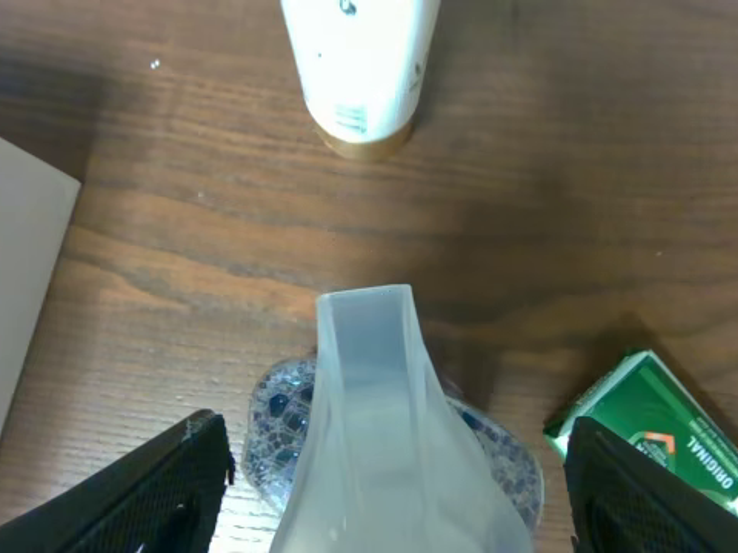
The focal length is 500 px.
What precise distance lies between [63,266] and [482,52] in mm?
225

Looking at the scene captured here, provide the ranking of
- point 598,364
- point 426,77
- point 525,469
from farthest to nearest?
point 426,77, point 598,364, point 525,469

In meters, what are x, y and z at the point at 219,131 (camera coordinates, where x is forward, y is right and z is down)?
(0.243, -0.072, -0.070)

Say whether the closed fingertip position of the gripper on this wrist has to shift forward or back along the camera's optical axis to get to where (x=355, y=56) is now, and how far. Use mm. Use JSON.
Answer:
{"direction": "forward", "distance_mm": 58}

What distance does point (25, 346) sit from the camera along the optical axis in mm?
226

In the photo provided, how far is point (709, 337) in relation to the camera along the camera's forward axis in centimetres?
22.6

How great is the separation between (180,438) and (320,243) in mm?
156

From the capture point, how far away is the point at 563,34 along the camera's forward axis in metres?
0.248

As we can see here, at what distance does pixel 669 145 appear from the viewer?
239mm

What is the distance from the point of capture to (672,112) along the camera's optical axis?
0.791ft

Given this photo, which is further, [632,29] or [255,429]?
[632,29]

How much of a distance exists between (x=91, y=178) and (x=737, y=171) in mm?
314

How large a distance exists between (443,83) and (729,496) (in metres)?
0.218

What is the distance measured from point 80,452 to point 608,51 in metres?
0.314

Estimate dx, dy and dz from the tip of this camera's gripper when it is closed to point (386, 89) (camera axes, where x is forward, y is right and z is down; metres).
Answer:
(0.078, 0.002, -0.100)

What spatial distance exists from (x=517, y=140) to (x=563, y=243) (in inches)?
2.17

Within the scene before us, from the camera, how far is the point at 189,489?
0.083 metres

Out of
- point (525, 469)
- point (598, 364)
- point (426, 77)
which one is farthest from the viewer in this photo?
point (426, 77)

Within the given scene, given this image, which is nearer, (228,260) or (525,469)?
(525,469)

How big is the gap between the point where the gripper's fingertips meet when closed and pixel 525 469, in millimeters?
50

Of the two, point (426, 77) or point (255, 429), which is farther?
point (426, 77)

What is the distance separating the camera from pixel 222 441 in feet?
0.326

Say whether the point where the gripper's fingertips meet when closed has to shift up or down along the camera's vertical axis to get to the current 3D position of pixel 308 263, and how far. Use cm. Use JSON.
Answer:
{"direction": "up", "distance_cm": 4.0}

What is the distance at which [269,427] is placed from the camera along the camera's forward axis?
131mm

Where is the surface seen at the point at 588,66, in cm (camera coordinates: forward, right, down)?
(24.5, 11.1, -10.6)

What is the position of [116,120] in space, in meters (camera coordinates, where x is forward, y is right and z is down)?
(0.245, -0.122, -0.075)

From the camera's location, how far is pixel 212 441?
0.309 feet
